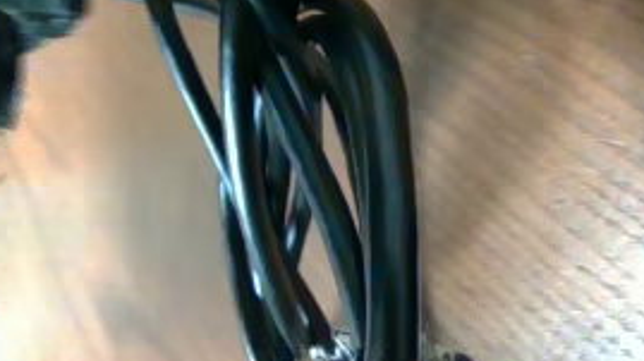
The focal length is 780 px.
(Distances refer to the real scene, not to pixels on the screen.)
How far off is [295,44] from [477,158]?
57 mm

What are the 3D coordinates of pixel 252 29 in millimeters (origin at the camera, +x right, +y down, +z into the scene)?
(-9, -20, 101)

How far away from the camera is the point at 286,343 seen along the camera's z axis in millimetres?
122

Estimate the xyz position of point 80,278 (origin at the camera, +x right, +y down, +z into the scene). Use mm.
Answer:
(-113, 46, 380)

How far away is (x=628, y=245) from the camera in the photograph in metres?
0.116

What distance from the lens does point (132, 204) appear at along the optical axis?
0.307 meters

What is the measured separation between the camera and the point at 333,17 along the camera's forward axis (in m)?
0.091

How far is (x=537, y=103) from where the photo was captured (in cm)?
12.8

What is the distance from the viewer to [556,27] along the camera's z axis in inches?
4.84

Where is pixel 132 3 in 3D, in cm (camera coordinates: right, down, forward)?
(-6.7, -6.4, 28.4)

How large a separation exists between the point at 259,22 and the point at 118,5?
0.213 metres

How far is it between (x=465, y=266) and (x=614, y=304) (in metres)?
0.034

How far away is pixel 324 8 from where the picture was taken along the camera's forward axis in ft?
0.306

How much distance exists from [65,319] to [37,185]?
0.075m

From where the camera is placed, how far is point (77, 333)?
1.296 ft

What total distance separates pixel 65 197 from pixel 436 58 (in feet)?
0.920

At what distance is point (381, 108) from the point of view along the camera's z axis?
0.086m
